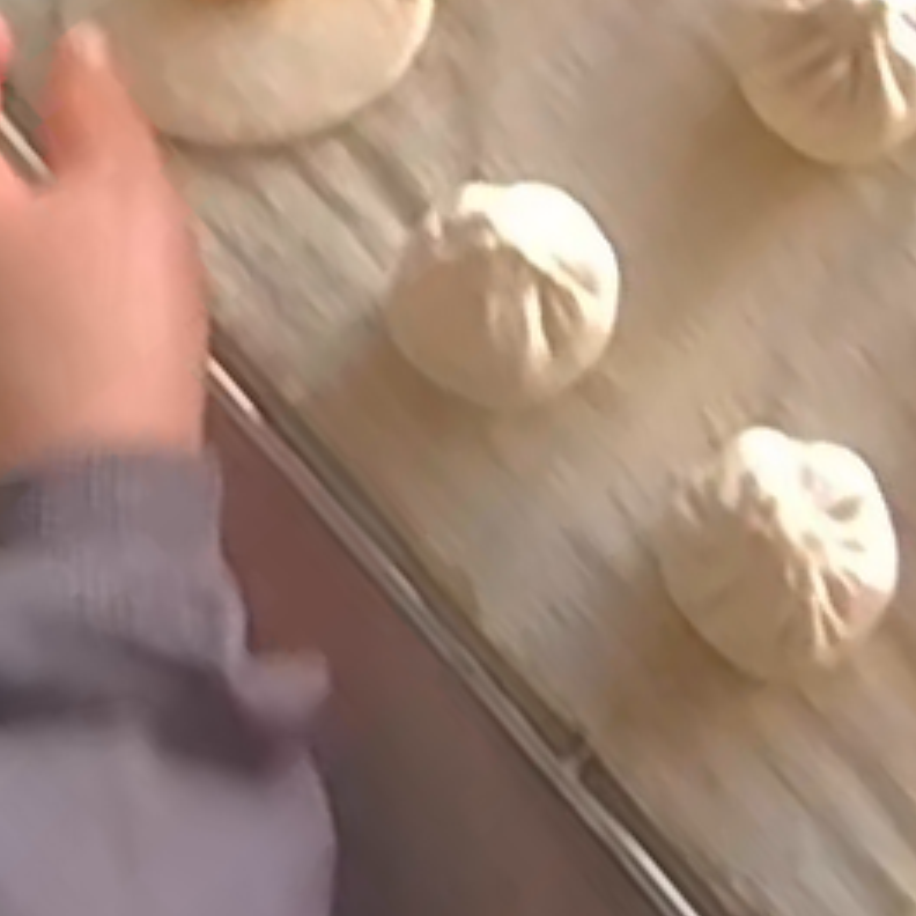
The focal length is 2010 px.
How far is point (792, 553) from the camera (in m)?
0.45
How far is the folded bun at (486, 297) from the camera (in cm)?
49.1
